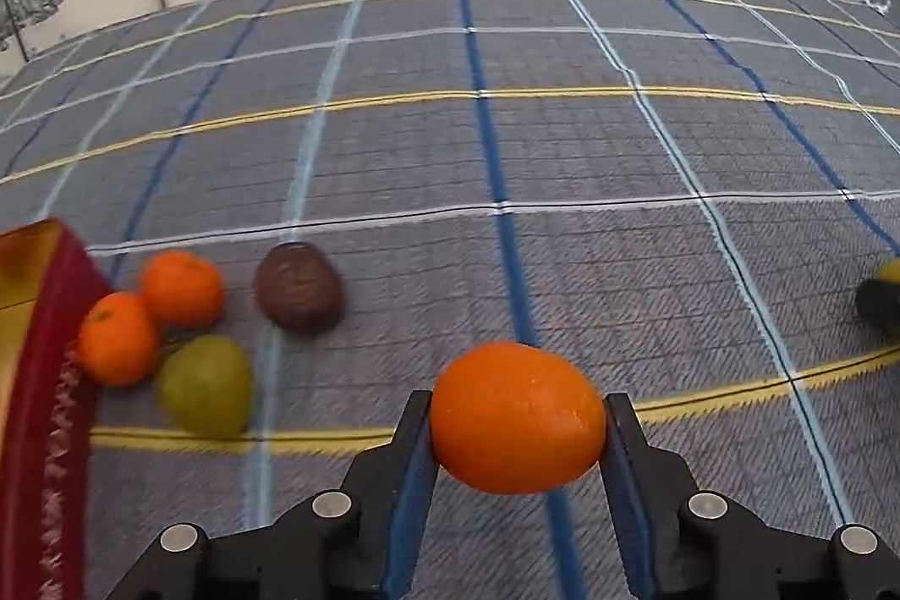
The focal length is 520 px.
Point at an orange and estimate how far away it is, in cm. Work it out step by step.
Position in the image: (517, 416)
Endpoints: (429, 418), (606, 418)
Size in pixels = 606 − 429 = 177 px
Actual size ≈ 3.7 cm
Distance = focal length × actual size / size in pixels = 520 × 3.7 / 177 = 10.9 cm
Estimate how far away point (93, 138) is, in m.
0.297
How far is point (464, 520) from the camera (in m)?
0.151
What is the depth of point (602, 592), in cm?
13.6
